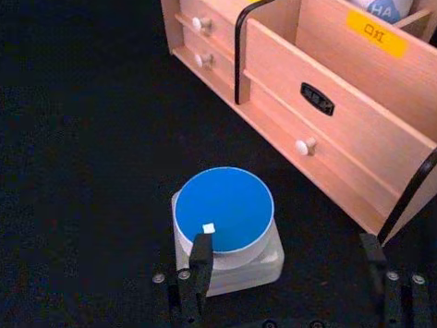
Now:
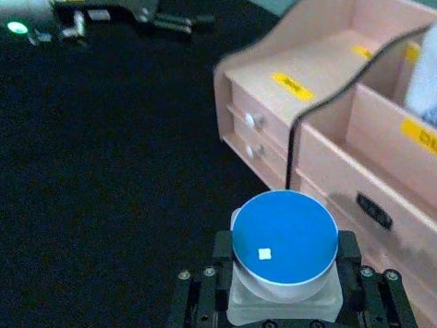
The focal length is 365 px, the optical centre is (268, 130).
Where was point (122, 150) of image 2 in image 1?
[65, 64]
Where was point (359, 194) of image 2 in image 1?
[303, 84]
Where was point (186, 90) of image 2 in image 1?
[134, 8]
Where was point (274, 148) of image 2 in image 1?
[223, 53]
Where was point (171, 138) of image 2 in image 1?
[118, 52]
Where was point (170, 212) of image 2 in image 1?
[117, 120]
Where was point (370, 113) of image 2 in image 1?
[318, 11]
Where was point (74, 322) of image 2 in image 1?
[17, 219]
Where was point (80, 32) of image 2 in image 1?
out of view
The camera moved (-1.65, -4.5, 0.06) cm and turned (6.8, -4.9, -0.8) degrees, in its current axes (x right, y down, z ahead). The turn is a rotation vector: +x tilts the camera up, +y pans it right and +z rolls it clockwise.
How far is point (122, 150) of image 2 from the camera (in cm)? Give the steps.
Same point in image 1: (65, 64)
Lens distortion: small
Corrected for the turn = (65, 64) rotated by (-6.8, 4.9, 0.8) degrees = (107, 107)
Parallax in y = 107 - 150 = -43 px
Pixels from centre = 107 - 130 = -23 px
Depth = (focal length * move down - pixels from centre * move ahead) / parallax = (365 * (-4.5) - (-23) * 0.06) / (-43) = (-1642.5 - (-1.38)) / (-43) = -1641.12 / (-43) = 38.2 cm
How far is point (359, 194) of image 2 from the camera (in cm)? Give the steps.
Same point in image 1: (303, 84)
Lens distortion: small
Corrected for the turn = (303, 84) rotated by (-6.8, 4.9, 0.8) degrees = (335, 128)
Parallax in y = 128 - 194 = -66 px
Pixels from centre = 128 - 130 = -2 px
Depth = (focal length * move down - pixels from centre * move ahead) / parallax = (365 * (-4.5) - (-2) * 0.06) / (-66) = (-1642.5 - (-0.12)) / (-66) = -1642.38 / (-66) = 24.9 cm
